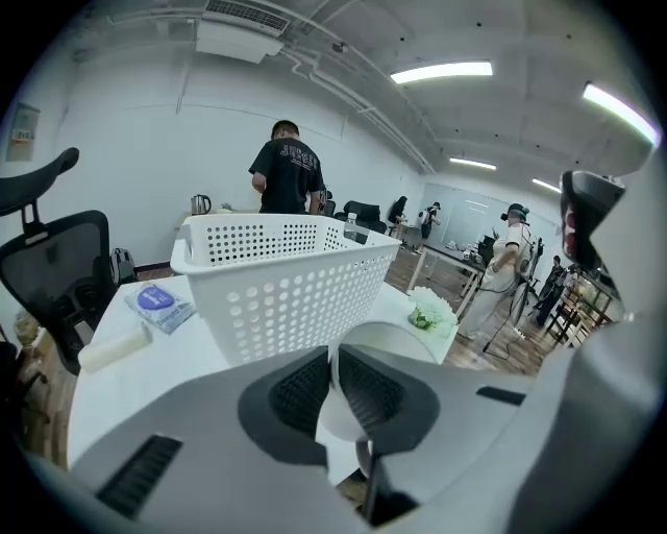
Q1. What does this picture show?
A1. A wide-angle view from behind a gripper shows a white plastic basket and a few other items on a white table, with several people working in a large room.

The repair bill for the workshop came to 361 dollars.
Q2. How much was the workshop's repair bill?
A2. 361 dollars

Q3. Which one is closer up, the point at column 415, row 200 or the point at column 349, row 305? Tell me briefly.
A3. Closer: the point at column 349, row 305

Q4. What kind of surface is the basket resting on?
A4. A white table

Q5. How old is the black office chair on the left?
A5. Can't tell from the photo

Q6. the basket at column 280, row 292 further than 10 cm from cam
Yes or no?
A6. Yes.

